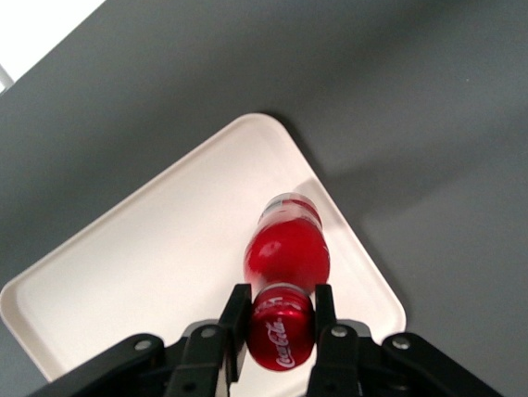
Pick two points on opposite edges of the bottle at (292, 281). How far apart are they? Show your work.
Real size ≈ 3.9 cm
Edges: (246, 281), (325, 281)
Size in pixels = 325 - 246 = 79 px
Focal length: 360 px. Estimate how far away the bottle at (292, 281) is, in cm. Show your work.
Depth = focal length * real size / size in pixels = 360 * 3.9 / 79 = 17.8 cm
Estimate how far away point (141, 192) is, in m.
0.355
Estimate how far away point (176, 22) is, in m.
0.330
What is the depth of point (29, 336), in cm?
38.8
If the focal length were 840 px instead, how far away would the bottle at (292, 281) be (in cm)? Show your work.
Depth = focal length * real size / size in pixels = 840 * 3.9 / 79 = 41.5 cm
